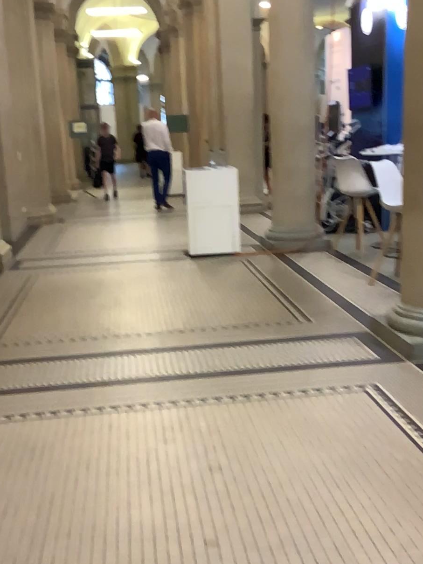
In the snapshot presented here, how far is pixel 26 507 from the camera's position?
2.97m

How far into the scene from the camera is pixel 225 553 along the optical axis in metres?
2.61

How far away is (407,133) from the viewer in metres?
4.50

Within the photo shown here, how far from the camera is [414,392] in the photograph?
4.05m

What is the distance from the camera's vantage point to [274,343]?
4919 mm

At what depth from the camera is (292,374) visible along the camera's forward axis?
4.44 meters

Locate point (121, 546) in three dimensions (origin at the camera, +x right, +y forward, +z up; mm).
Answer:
(-325, 2672, -948)

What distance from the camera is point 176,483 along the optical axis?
3.14m

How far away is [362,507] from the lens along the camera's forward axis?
113 inches

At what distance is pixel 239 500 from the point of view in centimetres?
297
